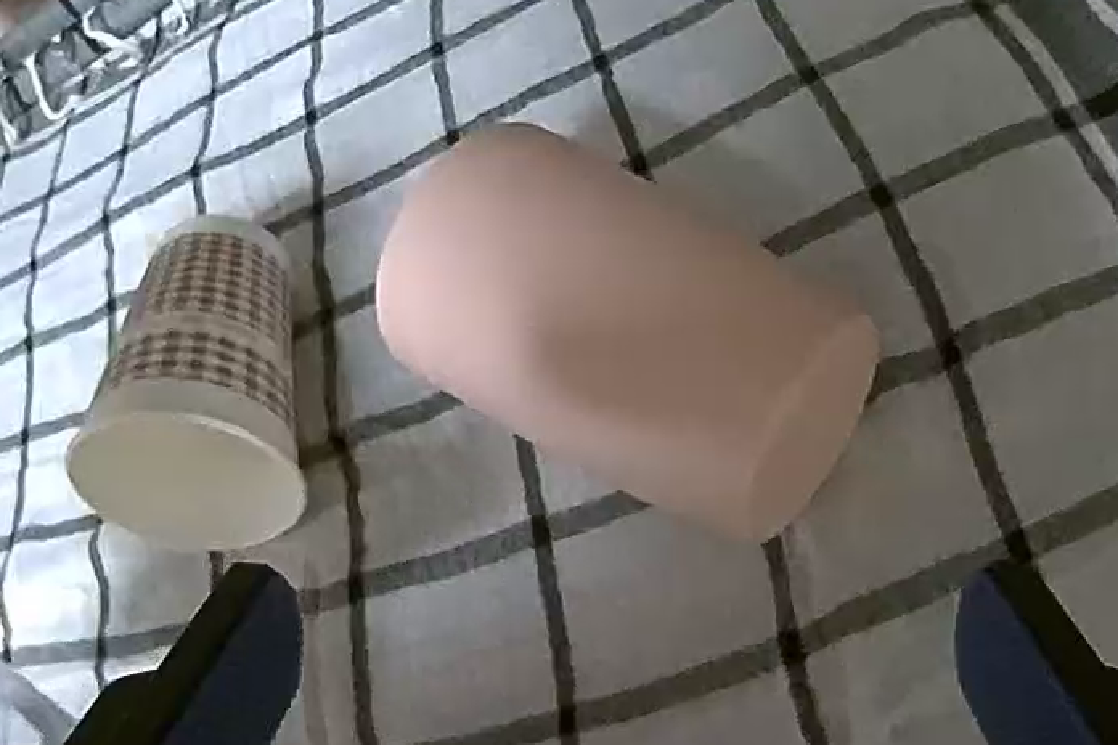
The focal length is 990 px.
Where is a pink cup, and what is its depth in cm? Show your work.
Location: (545, 281)
Endpoints: (550, 452), (688, 210)
Apparent span = √((688 - 550)² + (452 - 210)²) = 279 px
Real span ≈ 6.3 cm
Distance = focal length · real span / apparent span = 990 · 6.3 / 279 = 22.4 cm
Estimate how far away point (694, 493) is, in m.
0.206
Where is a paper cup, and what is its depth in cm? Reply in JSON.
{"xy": [188, 448], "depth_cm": 25.2}
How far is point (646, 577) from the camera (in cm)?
23.8
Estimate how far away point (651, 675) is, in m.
0.224
